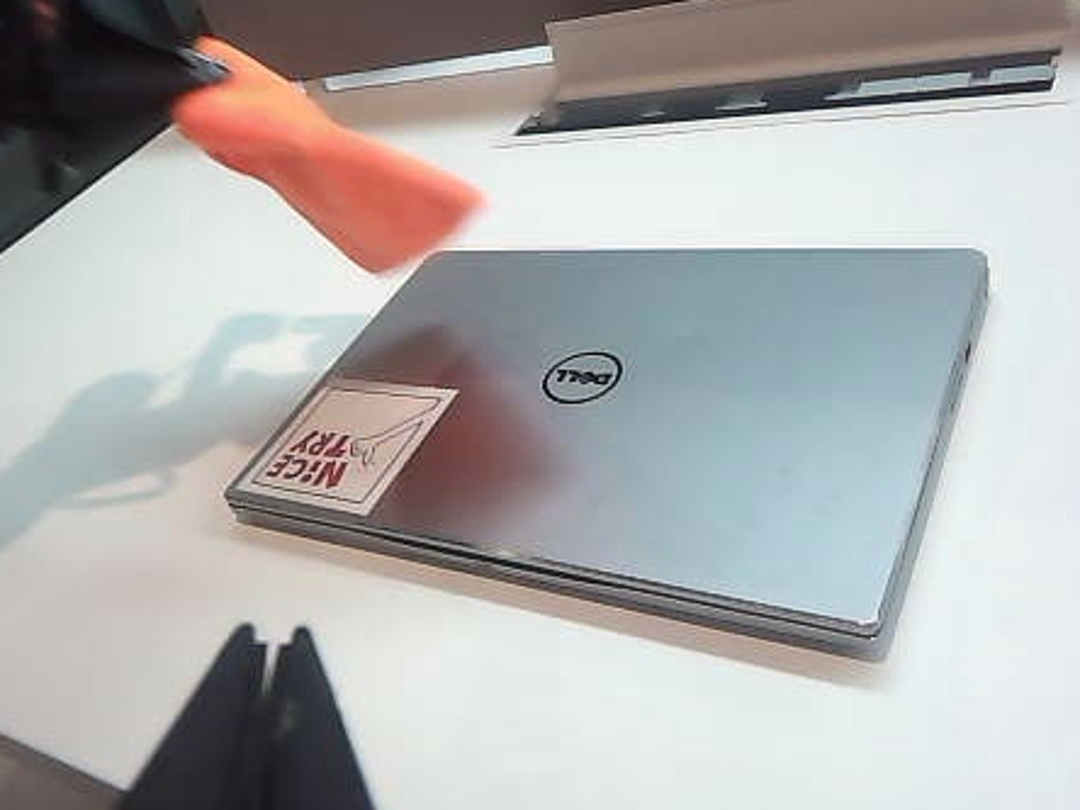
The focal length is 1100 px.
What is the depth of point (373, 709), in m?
0.445
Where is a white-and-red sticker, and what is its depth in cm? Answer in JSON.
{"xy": [356, 431], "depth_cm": 58.2}
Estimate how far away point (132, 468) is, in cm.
67.3
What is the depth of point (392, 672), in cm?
45.8
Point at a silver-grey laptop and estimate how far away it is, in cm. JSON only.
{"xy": [701, 436], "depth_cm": 48.2}
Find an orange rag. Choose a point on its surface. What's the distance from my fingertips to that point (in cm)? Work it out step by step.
Where the fingertips would meet: pixel (275, 675), depth ≈ 9.6 cm
Orange rag: pixel (378, 200), depth ≈ 53.6 cm
Forward = object depth − fingertip depth = 53.6 − 9.6 = 44.0 cm
Right of the fingertips ≈ 0.9 cm
Down from the fingertips ≈ -5.8 cm
Distance = √(forward² + right² + down²) = √(44.0² + 0.9² + (-5.8)²) = 44.4 cm
